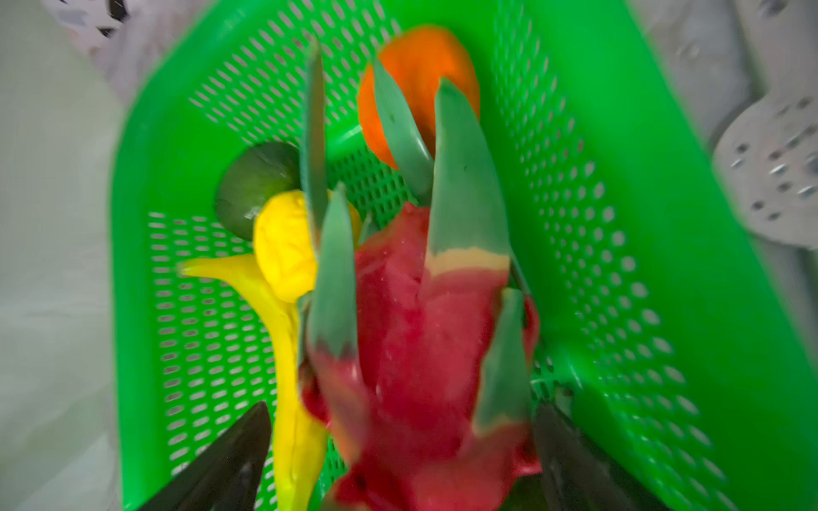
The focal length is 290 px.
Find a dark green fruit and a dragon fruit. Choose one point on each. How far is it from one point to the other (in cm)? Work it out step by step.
Dark green fruit: at (262, 174), depth ≈ 19.5 cm
Dragon fruit: at (419, 334), depth ≈ 10.0 cm
Difference across the image ≈ 12.7 cm
Depth difference = 19.5 − 10.0 = 9.5 cm
Distance = √(difference across the image² + depth difference²) = √(12.7² + 9.5²) = 15.9 cm
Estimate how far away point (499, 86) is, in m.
0.151
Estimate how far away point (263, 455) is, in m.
0.090
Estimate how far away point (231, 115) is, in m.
0.201
